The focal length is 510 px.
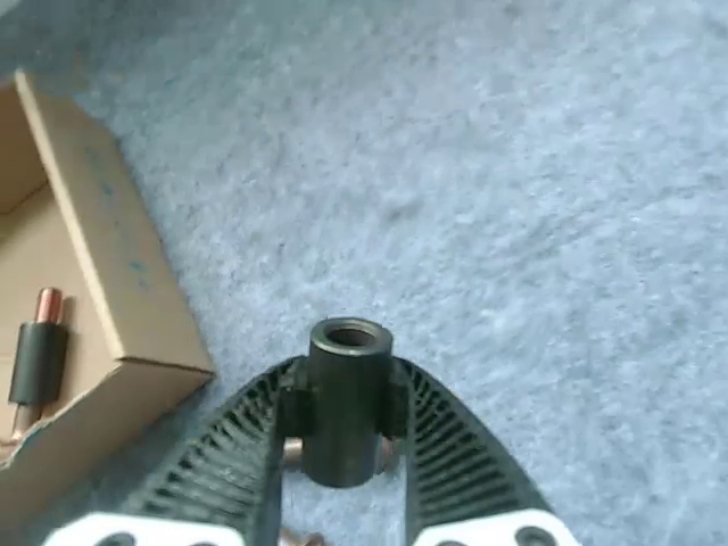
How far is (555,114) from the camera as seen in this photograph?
0.630 feet

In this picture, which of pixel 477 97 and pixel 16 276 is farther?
pixel 16 276

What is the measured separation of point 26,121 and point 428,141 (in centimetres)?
19.0

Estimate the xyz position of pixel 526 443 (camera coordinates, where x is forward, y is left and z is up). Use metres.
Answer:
(0.166, -0.048, -0.055)

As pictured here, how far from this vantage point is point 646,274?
16.7cm

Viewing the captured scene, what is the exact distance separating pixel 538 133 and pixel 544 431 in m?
0.107

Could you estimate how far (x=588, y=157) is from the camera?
0.603 ft

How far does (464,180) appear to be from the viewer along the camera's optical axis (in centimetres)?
19.7

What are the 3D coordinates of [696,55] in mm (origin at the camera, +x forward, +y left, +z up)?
(181, -113, 77)

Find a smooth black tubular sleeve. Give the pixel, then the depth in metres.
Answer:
[344,422], 0.113 metres

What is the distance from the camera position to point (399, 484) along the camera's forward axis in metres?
0.175

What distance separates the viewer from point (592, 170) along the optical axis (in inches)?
7.16

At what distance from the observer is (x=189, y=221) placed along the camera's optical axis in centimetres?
23.7

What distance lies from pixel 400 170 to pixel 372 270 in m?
0.043

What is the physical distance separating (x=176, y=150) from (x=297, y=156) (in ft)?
0.223

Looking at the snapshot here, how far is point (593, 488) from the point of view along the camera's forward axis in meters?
0.156

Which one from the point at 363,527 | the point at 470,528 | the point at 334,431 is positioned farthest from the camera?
the point at 363,527

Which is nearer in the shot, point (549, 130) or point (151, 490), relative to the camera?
point (151, 490)

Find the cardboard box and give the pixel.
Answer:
(108,243)
